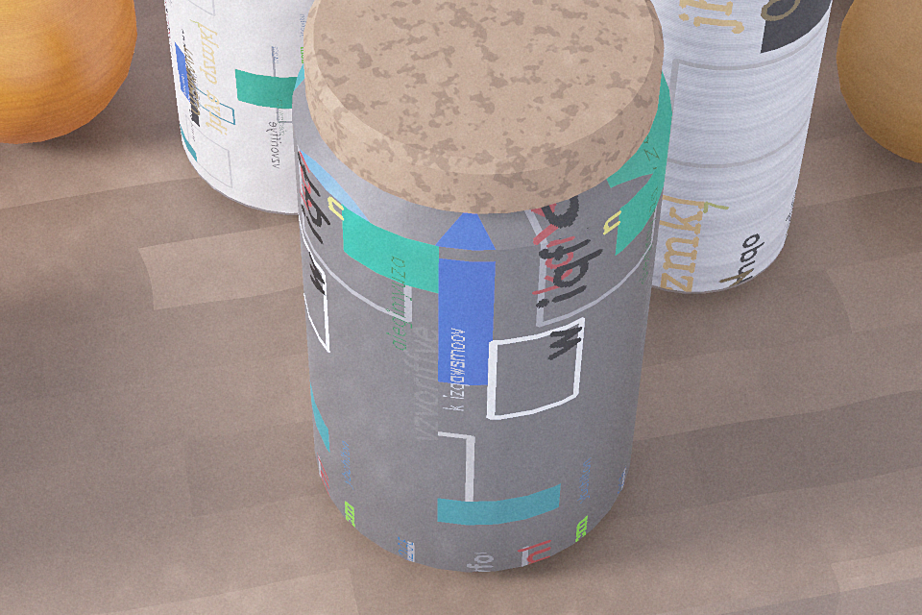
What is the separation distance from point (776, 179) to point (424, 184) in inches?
5.97

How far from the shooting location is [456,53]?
0.432 m

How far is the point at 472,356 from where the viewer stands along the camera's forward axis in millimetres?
453

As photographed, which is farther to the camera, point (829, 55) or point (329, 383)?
point (829, 55)

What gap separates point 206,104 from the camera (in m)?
0.565

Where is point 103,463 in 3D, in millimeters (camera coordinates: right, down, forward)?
(-86, 37, 541)

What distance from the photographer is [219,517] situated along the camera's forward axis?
0.532 m

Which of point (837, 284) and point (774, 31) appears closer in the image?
point (774, 31)

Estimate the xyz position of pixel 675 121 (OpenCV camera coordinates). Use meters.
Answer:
(0.050, -0.043, 0.524)

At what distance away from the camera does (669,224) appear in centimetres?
55.2

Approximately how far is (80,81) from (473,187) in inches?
7.46

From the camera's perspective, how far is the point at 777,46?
50.6cm

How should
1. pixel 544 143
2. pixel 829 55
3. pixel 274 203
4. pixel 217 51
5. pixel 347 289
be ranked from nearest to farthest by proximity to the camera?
pixel 544 143 → pixel 347 289 → pixel 217 51 → pixel 274 203 → pixel 829 55

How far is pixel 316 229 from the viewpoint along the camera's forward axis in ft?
1.482

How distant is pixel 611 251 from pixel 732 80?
0.280ft

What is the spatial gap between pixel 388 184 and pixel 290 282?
0.156 m

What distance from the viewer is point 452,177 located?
1.366 ft
